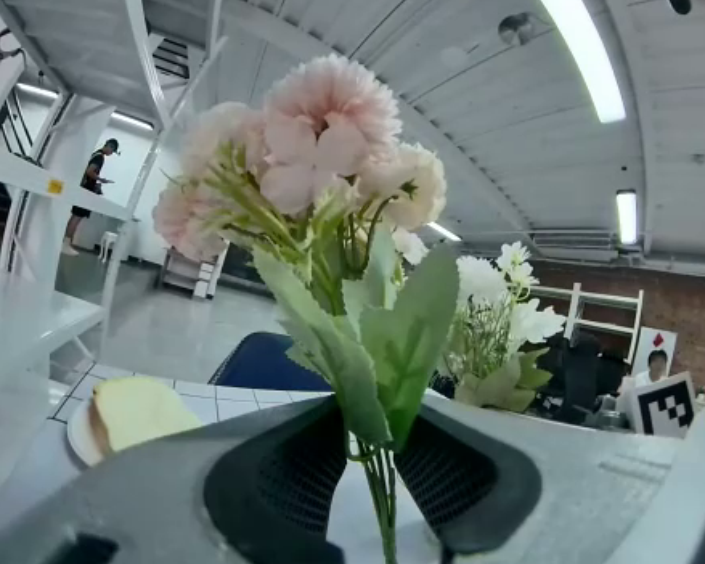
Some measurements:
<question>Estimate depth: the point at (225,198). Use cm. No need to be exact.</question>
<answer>Roughly 11 cm.</answer>
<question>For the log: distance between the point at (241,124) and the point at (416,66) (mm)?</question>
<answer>Around 2417 mm, point to point.</answer>
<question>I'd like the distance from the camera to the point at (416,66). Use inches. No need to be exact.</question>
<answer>That's 64 in.</answer>
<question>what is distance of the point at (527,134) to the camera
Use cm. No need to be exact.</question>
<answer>Maybe 184 cm.</answer>
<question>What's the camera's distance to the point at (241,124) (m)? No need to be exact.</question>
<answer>Somewhere near 0.10 m.</answer>
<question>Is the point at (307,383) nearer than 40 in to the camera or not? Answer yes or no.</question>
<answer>yes</answer>
